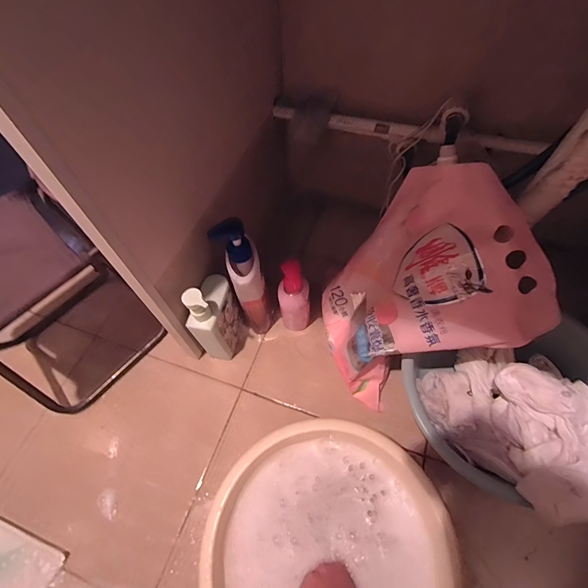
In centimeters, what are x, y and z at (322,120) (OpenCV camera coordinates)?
(5.2, -32.3, 62.3)

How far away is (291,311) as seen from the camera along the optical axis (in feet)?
1.903

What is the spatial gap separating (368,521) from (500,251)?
39.1cm

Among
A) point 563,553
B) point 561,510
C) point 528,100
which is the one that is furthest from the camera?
point 528,100

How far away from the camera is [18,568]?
0.480 meters

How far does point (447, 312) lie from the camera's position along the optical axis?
44.5 centimetres

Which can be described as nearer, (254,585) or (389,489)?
(254,585)

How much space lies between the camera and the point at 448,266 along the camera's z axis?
1.472ft

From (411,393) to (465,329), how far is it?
4.75 inches

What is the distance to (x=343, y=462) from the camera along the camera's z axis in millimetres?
488

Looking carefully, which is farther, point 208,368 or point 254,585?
point 208,368

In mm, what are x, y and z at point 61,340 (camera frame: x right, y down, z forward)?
(-468, 93, 675)

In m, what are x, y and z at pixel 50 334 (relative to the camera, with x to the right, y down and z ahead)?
(-0.498, 0.082, 0.685)

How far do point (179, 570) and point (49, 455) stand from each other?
0.282 m

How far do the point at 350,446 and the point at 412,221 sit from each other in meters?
0.353

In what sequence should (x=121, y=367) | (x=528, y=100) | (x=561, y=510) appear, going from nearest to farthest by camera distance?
(x=561, y=510) → (x=528, y=100) → (x=121, y=367)

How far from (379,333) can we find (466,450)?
21.2 cm

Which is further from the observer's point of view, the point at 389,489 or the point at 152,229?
the point at 389,489

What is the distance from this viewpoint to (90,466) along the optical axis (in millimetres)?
551

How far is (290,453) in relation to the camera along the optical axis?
0.491 meters

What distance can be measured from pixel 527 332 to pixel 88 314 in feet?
2.544

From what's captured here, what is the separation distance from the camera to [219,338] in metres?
0.556

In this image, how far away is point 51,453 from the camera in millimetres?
555
